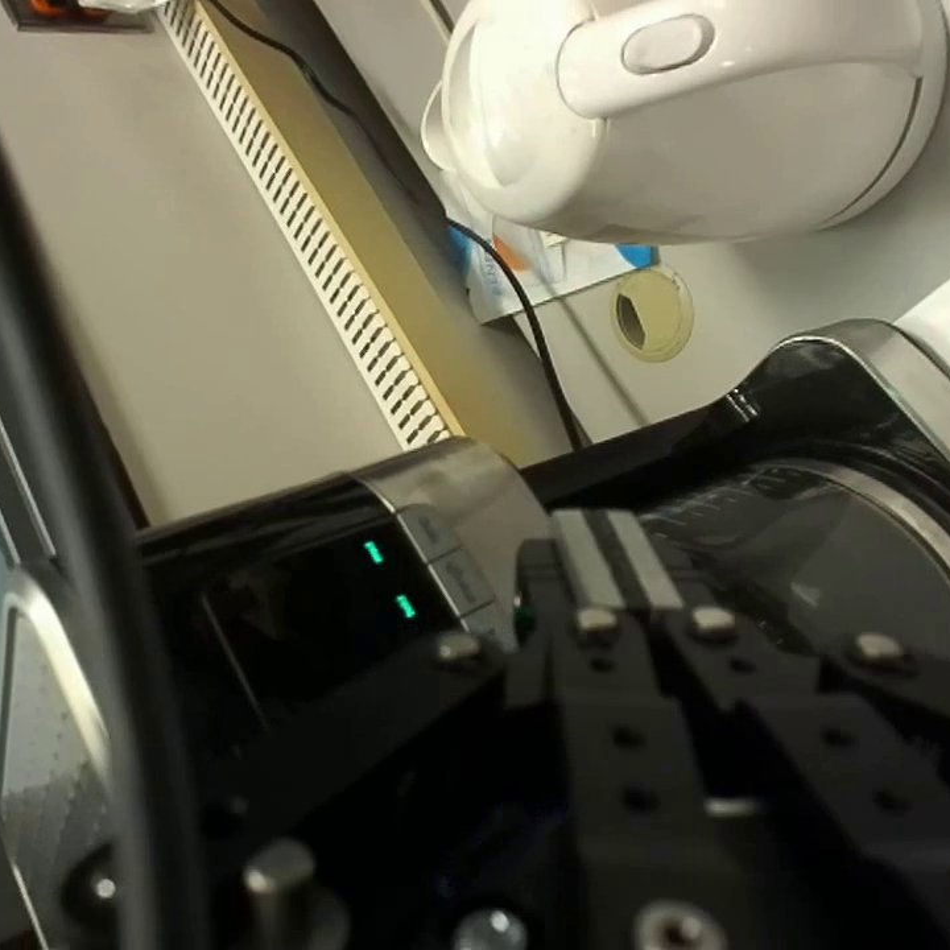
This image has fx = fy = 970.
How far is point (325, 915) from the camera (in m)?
0.089
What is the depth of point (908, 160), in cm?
51.2
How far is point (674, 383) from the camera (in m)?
0.682
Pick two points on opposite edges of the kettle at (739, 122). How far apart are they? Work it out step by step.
Physical size: about 26.0 cm
Opposite edges: (424, 122), (933, 122)
Size in pixels = 933 - 424 = 509 px
